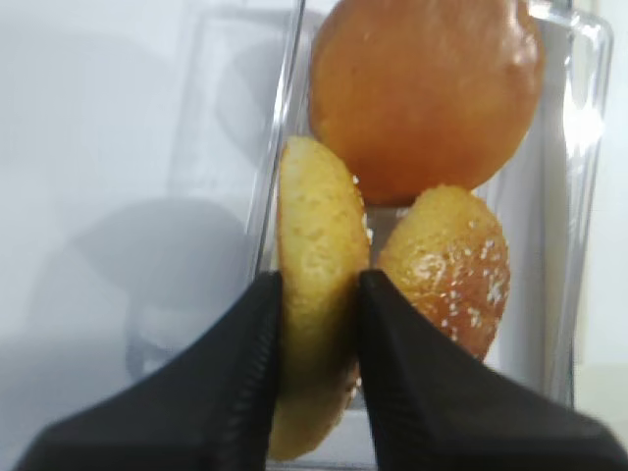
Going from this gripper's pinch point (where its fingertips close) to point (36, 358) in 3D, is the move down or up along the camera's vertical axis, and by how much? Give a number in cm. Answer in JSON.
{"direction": "down", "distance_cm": 2.9}

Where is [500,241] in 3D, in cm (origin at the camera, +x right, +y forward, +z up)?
(6.9, 18.0, -1.1)

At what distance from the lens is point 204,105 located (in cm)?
20.6

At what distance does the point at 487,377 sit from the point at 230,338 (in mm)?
42

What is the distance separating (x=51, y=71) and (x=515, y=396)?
7.83 inches

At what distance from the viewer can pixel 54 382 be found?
0.191 metres

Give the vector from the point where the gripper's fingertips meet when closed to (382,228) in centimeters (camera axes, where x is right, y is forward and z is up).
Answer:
(3.0, 10.4, 2.1)

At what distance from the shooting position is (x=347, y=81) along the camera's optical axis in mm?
173

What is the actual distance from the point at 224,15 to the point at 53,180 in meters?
0.098

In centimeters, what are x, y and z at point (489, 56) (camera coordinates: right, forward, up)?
(6.3, 17.5, 5.7)

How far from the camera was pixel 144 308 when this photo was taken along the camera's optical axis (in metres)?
0.200

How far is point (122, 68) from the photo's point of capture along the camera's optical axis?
197mm

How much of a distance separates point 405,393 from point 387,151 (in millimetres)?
130

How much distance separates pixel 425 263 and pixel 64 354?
0.476 ft

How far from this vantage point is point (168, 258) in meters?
0.202

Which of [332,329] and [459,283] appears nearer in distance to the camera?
[332,329]

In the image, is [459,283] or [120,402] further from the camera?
[459,283]

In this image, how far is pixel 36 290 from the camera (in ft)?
0.623

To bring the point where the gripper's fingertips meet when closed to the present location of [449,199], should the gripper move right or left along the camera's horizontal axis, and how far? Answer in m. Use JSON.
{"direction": "right", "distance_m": 0.050}

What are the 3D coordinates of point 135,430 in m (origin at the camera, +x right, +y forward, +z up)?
(-0.020, 0.054, -0.024)

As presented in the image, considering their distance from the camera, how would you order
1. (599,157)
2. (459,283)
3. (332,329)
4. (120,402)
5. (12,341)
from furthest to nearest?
1. (599,157)
2. (12,341)
3. (459,283)
4. (332,329)
5. (120,402)

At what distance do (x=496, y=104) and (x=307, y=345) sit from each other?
0.125 m

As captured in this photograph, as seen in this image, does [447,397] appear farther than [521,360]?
No

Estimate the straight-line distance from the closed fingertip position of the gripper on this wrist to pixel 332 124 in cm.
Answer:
8.8

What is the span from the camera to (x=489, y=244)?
0.570 feet

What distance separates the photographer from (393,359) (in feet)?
0.255

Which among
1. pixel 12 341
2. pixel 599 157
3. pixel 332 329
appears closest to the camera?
pixel 332 329
